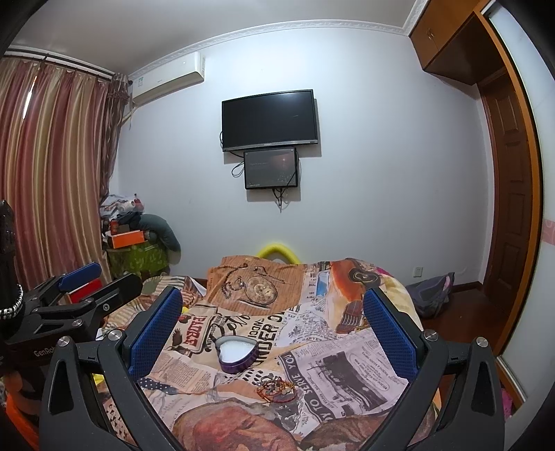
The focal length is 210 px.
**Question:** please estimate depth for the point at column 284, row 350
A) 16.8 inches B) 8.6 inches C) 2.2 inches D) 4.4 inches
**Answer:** A) 16.8 inches

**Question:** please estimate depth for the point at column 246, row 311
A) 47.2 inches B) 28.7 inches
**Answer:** B) 28.7 inches

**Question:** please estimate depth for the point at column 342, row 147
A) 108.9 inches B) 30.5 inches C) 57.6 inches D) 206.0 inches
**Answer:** C) 57.6 inches

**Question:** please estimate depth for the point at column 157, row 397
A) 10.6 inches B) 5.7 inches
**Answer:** A) 10.6 inches

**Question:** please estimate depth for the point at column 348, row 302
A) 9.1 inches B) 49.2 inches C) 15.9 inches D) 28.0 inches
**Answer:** D) 28.0 inches

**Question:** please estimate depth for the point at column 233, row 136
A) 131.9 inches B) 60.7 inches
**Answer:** B) 60.7 inches

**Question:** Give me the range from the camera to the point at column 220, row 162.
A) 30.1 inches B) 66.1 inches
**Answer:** B) 66.1 inches

